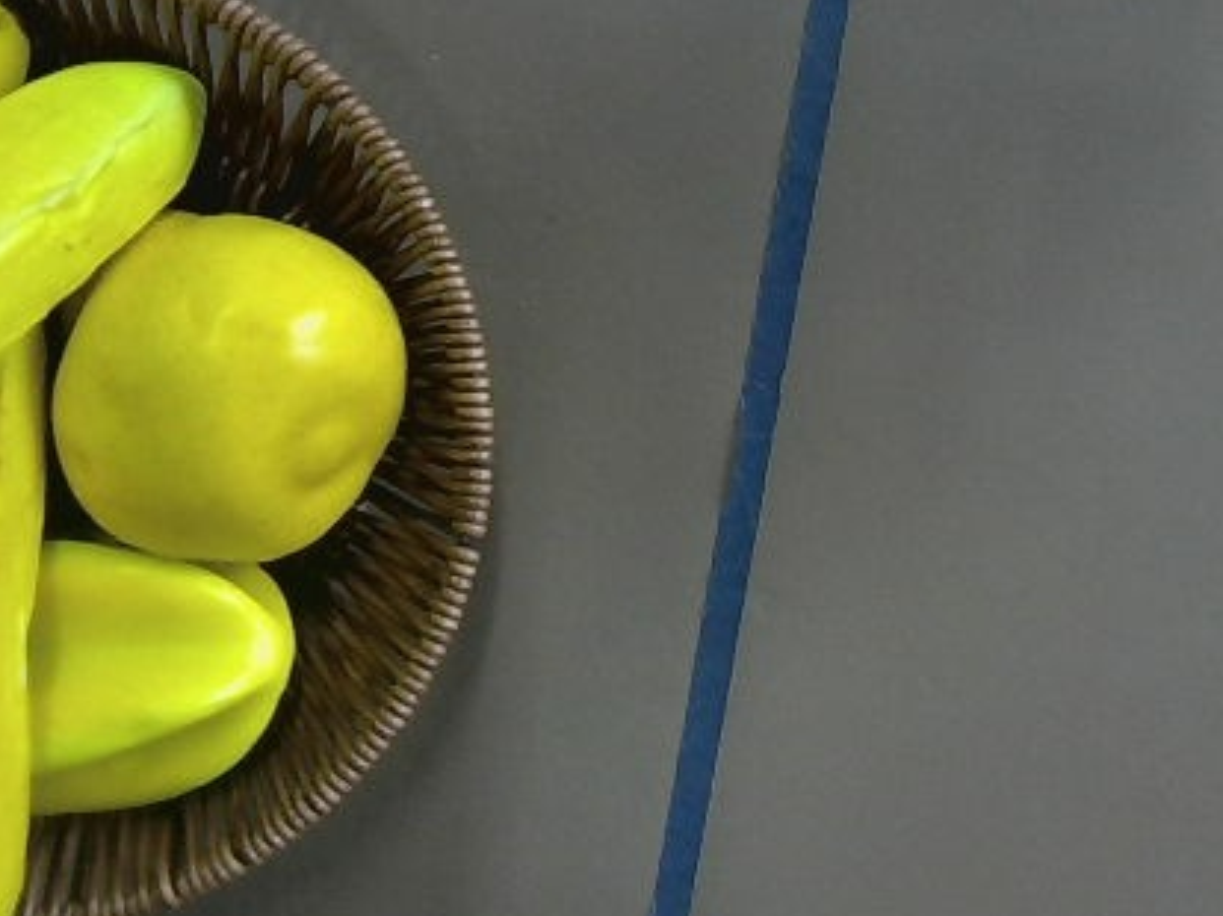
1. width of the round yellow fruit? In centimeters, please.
6.9 cm
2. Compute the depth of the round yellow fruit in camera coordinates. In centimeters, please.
27.9 cm
